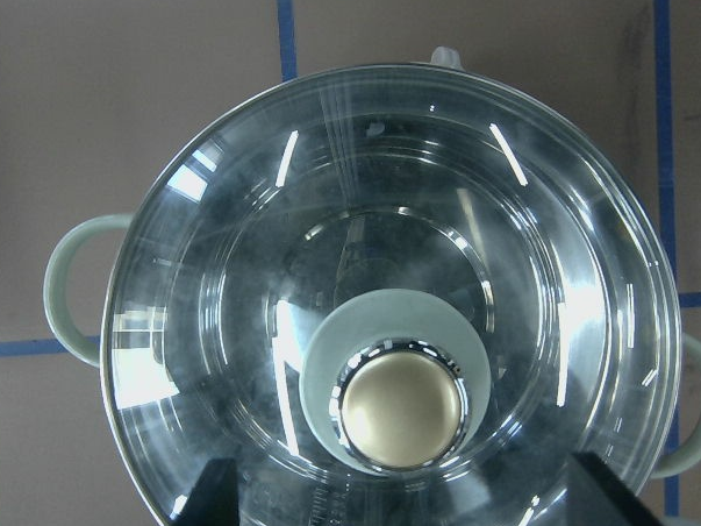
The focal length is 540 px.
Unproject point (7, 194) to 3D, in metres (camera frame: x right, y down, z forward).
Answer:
(-0.228, -0.045, 0.361)

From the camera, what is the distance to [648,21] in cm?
34.0

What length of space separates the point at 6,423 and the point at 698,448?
417 millimetres

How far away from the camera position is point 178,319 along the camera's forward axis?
0.823 ft

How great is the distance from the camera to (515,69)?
344 mm

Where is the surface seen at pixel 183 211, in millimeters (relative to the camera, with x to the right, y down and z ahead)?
(-73, -23, 236)

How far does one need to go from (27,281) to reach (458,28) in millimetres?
330

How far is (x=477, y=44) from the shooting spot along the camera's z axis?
0.344m

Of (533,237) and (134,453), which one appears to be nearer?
(134,453)

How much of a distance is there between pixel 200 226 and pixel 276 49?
16.0 cm

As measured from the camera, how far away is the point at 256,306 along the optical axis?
0.920 feet

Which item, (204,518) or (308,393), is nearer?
(204,518)

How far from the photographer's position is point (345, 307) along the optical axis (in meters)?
0.190

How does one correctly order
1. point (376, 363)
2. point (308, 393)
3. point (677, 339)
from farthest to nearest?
point (677, 339) > point (308, 393) > point (376, 363)

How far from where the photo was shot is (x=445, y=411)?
164 mm

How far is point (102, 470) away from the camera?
373 mm

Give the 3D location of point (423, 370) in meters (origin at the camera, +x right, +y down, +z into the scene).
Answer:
(0.022, 0.033, 0.164)

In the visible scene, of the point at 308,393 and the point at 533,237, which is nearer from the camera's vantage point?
the point at 308,393

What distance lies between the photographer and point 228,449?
259 millimetres

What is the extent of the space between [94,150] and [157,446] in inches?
8.33

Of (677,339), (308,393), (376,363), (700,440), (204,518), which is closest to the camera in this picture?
(204,518)

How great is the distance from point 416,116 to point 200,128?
0.176 meters

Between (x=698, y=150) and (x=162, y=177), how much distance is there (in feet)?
1.083
